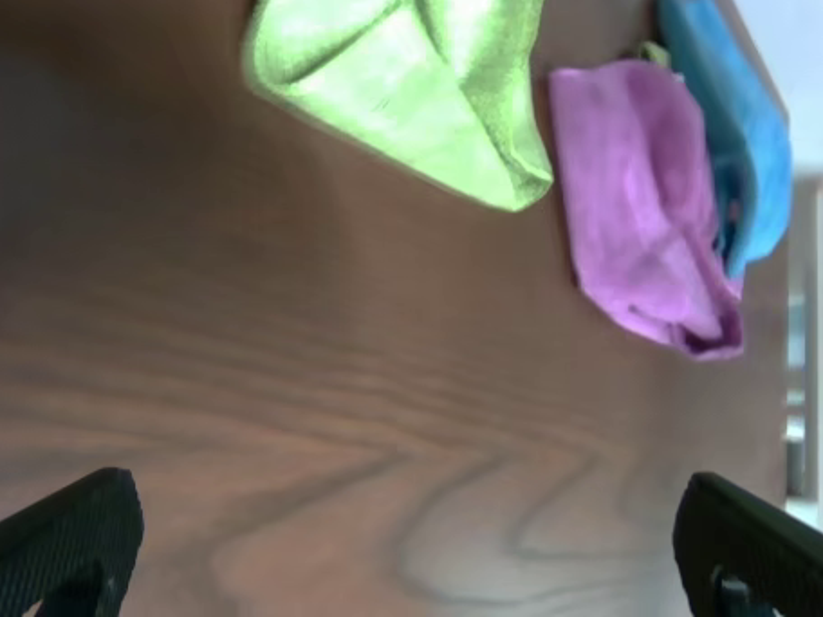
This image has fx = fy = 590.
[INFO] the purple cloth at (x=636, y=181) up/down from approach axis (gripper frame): down: 4.2 cm
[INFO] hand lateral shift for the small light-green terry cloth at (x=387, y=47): left: 0.5 cm
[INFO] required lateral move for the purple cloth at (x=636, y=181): right
